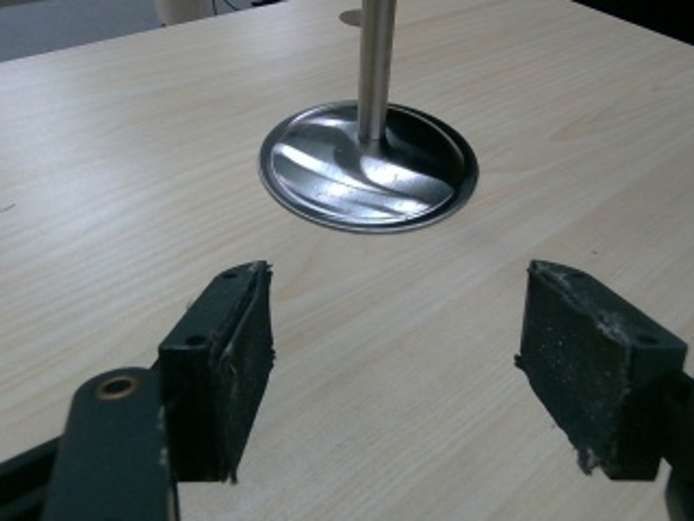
* **pixel x=612, y=192 rearward offset from pixel x=194, y=456:** 9.5 inches.
* **depth reading for pixel x=660, y=500:** 7.2 inches.
* **farther from lens, pixel x=499, y=144 or pixel x=363, y=446:** Pixel x=499, y=144.
* **pixel x=296, y=367 distance from lens:** 8.6 inches.
* **pixel x=50, y=272 depth from viewpoint:** 9.9 inches.
